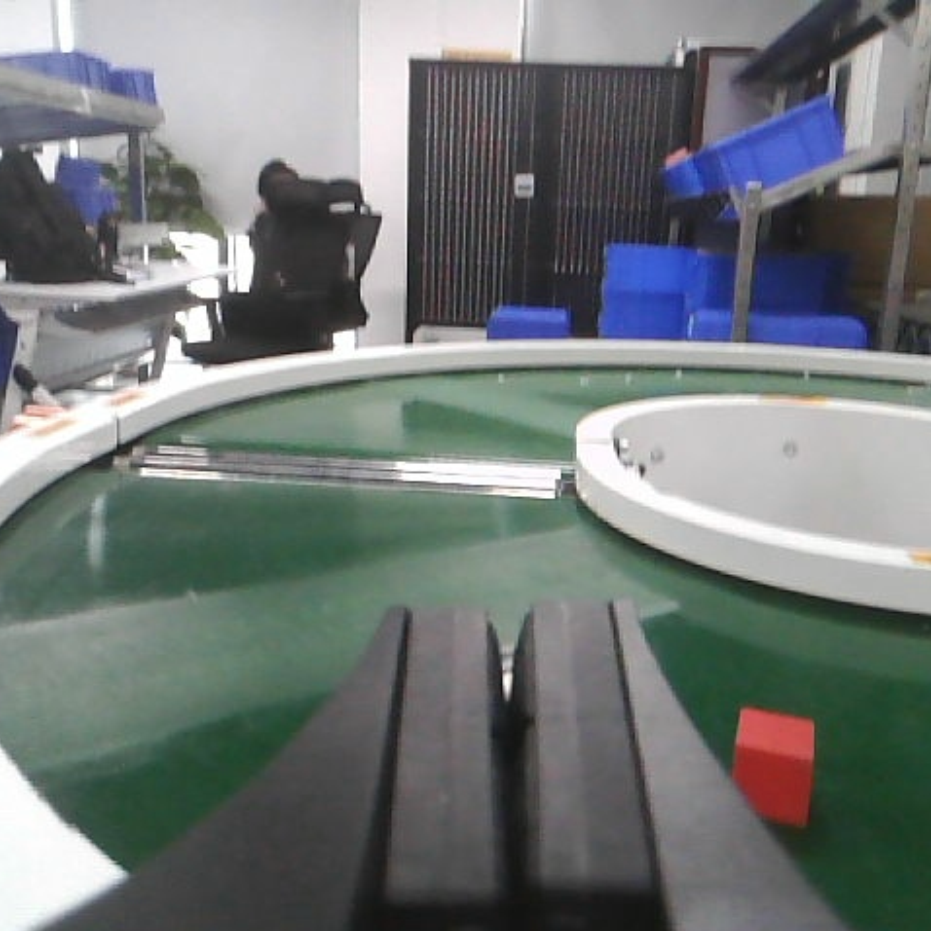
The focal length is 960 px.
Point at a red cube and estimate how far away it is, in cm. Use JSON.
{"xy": [776, 764], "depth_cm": 43.6}
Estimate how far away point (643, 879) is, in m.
0.076
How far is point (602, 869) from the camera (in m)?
0.078
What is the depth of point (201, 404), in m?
1.212
